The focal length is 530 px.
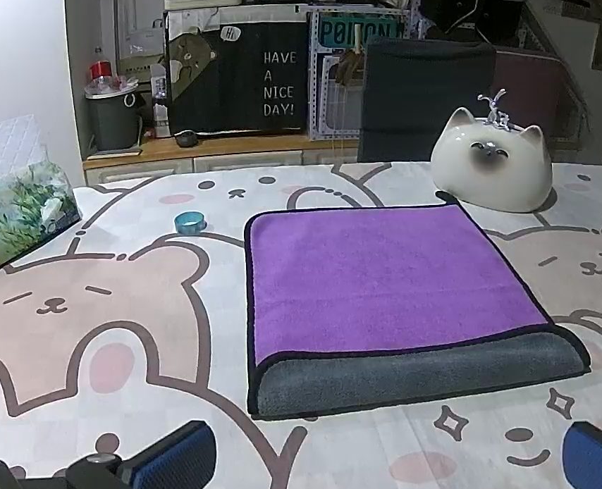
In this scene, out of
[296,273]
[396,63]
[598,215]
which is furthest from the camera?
[396,63]

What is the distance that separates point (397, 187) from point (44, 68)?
1867 millimetres

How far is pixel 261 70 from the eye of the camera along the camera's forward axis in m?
2.206

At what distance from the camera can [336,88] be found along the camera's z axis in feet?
7.253

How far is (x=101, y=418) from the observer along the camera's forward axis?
39.1cm

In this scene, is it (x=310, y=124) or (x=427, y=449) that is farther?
(x=310, y=124)

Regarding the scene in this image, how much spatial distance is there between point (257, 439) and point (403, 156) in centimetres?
121.4

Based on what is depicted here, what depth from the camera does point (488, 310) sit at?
498 mm

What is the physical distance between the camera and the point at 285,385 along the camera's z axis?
0.403m

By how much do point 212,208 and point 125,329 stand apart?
0.809ft

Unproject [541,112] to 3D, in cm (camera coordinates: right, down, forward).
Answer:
(101.6, -60.1, 207.7)

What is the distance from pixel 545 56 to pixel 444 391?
2.089 metres

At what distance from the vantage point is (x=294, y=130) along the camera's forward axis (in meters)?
2.367

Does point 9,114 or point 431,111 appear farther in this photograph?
point 9,114

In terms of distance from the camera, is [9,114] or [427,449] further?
[9,114]

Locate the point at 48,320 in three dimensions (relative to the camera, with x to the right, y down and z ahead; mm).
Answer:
(-263, 71, 498)

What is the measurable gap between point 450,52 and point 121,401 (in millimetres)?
1260

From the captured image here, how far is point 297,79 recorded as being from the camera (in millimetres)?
2237

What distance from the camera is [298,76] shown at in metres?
2.228

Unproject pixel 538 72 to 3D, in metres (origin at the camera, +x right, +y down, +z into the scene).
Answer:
(0.962, -0.751, 1.972)

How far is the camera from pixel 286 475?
1.135 feet

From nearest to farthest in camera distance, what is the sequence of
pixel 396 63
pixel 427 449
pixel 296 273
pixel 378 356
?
pixel 427 449 < pixel 378 356 < pixel 296 273 < pixel 396 63

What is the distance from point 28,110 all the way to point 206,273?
1.951 meters
